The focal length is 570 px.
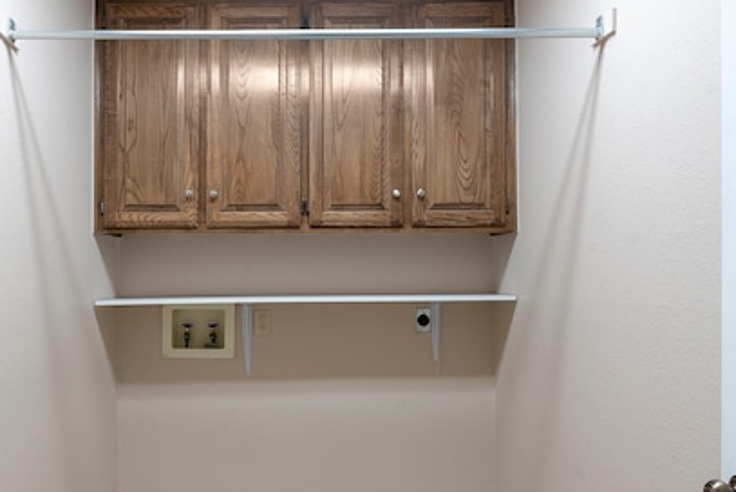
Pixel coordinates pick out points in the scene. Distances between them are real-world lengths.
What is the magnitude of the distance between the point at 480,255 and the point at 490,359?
47 cm

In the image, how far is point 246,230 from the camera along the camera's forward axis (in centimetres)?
233

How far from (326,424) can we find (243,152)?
124cm

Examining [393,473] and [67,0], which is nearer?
[67,0]

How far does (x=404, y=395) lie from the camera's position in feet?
8.44

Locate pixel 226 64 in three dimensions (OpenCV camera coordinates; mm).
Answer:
(-571, -727, 2346)

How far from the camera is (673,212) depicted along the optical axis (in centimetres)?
131

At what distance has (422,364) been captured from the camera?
102 inches

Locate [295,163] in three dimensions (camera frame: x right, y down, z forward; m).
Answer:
(-0.29, -0.33, 2.34)

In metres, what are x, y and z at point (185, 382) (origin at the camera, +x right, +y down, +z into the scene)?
(-0.82, 0.62, 2.52)

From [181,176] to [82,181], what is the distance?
369 mm

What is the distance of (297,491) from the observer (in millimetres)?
2493

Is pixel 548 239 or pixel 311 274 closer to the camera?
pixel 548 239

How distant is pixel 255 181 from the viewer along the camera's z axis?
7.62 feet

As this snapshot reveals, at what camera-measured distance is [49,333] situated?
72.1 inches

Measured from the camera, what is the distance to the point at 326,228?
234cm

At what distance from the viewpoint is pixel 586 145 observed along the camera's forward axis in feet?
5.78

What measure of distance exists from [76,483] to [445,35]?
1.98m

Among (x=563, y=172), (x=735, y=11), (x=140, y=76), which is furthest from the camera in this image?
(x=140, y=76)

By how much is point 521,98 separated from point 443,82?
0.32 m

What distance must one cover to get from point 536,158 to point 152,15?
1.63 metres

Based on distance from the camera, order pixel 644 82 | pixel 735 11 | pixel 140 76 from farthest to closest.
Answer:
pixel 140 76 → pixel 644 82 → pixel 735 11

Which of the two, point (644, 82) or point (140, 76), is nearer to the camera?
point (644, 82)
